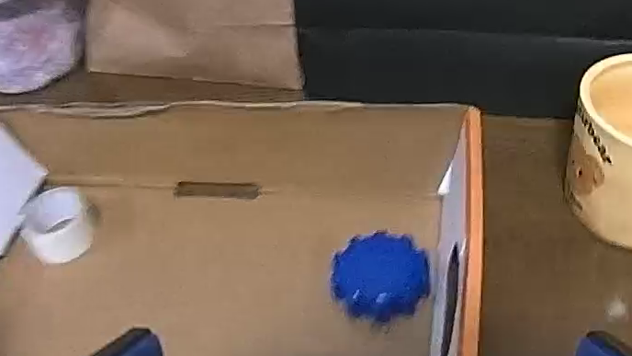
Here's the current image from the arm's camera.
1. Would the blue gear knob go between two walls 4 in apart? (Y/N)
Y
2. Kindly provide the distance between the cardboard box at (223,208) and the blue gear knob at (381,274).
4.9 in
